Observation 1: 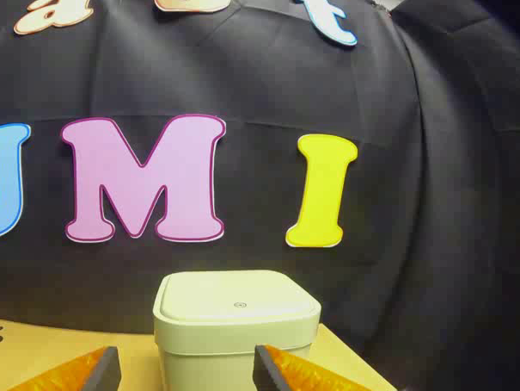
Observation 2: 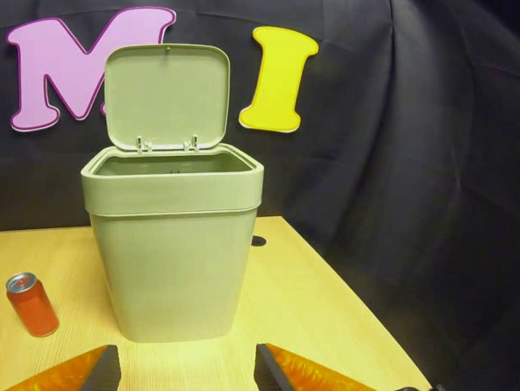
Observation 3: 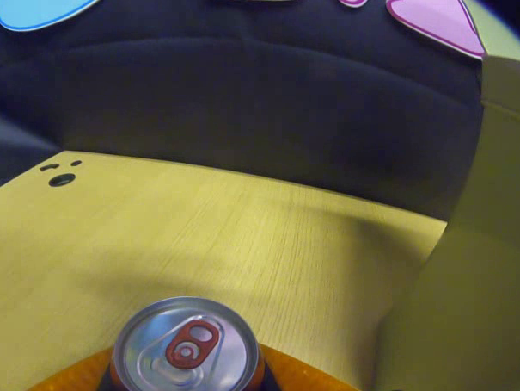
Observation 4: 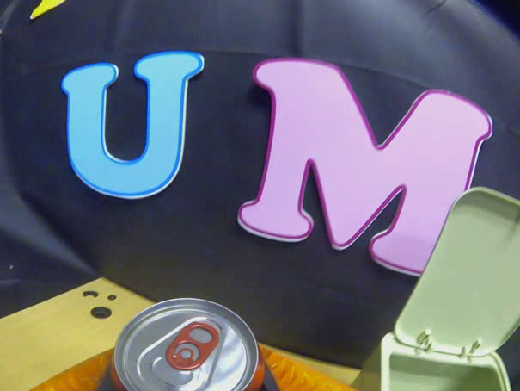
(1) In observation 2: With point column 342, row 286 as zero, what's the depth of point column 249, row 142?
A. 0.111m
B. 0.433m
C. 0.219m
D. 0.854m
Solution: A.
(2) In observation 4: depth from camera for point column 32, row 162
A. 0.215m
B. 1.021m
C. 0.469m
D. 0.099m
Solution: C.
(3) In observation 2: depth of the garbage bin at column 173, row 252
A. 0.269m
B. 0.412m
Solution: A.
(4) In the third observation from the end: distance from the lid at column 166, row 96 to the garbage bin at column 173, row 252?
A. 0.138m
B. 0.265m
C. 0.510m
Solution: B.
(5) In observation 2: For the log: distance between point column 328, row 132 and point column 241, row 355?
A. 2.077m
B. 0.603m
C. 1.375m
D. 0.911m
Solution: B.
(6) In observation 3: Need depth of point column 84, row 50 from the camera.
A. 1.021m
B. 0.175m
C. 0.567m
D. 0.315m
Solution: D.
